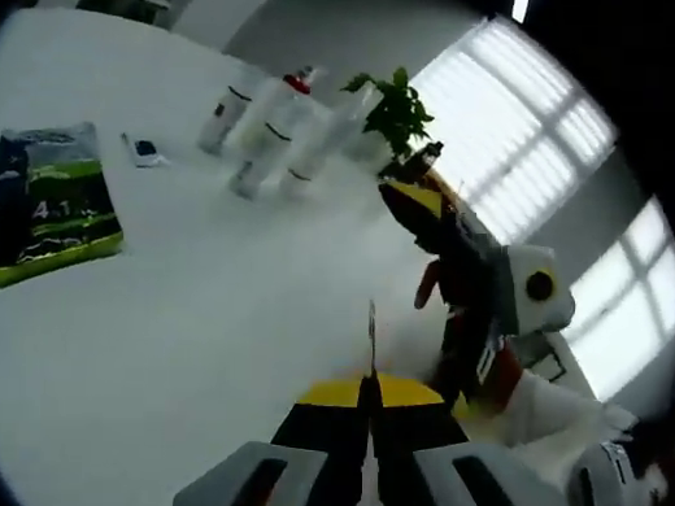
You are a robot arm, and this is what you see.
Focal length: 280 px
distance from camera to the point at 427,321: 42 centimeters
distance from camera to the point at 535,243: 186 centimeters
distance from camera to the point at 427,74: 192 centimeters
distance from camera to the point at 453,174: 205 centimeters
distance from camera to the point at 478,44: 167 centimeters
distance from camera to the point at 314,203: 42 centimeters
